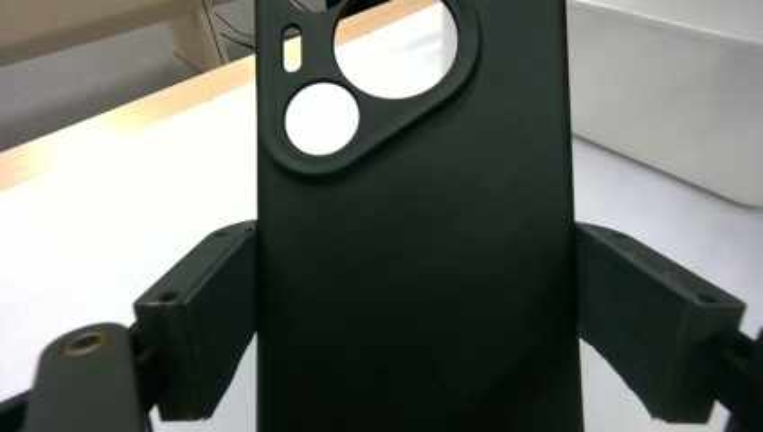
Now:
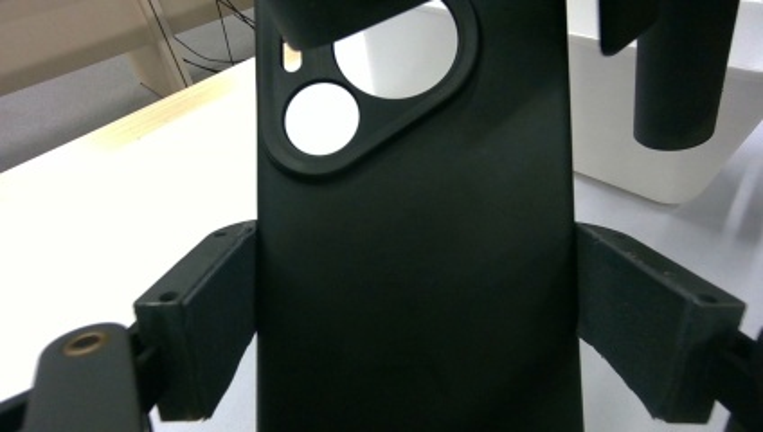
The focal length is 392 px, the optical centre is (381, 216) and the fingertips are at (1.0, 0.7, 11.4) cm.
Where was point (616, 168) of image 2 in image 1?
[697, 165]
